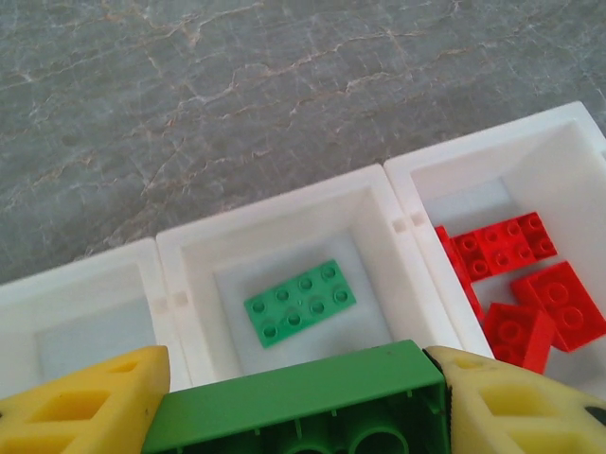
Q1. Which would the camera see as farther away: the spot at 151,353 or the spot at 35,427? Answer in JSON.
A1. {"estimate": "spot at 151,353"}

Q2. From the camera's point of view, which is nearer: the spot at 368,226 or the green brick at pixel 303,403? Answer in JSON.
A2. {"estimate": "green brick at pixel 303,403"}

Q3. I want to know how far the spot at 458,357 is from the camera. (in inches) No need to be exact. Answer in JSON.
A3. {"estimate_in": 3}

Q4. What depth does the camera see the spot at 581,326 at? (in inches) No need to be exact. Answer in JSON.
A4. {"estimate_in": 9}

